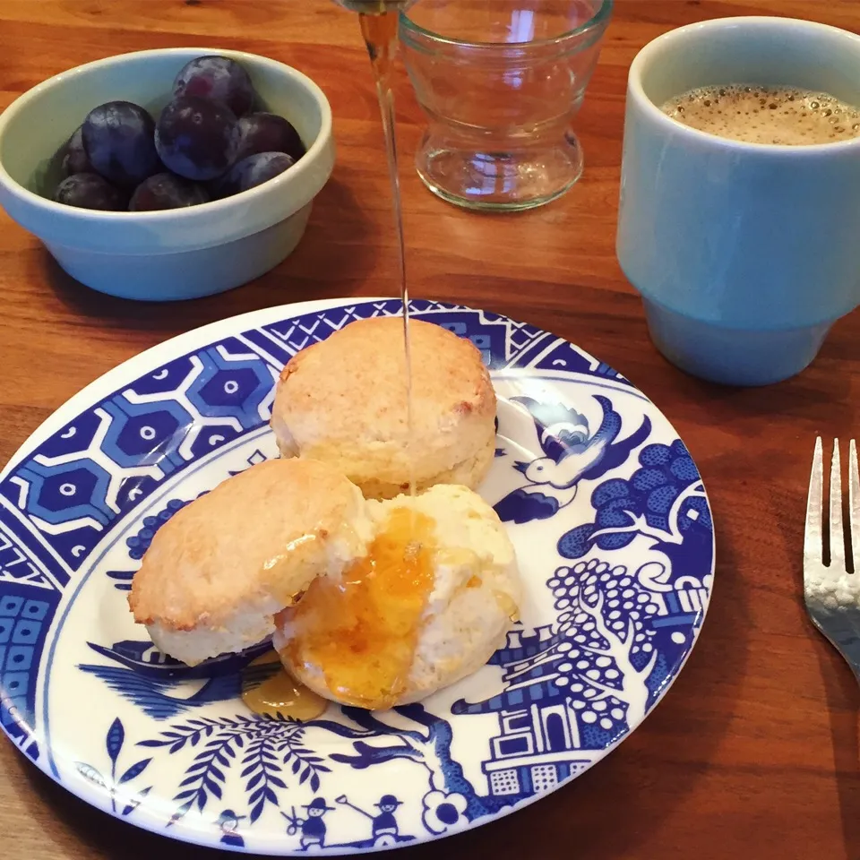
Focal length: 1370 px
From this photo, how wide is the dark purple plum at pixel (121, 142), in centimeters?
2.6 centimeters
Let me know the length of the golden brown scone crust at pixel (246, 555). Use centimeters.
6.4 centimeters
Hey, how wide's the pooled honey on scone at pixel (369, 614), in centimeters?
3.1 centimeters
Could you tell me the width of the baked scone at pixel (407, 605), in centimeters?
6.6 centimeters
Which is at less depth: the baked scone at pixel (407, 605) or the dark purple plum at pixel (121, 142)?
the baked scone
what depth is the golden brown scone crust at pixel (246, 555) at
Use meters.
0.349 meters
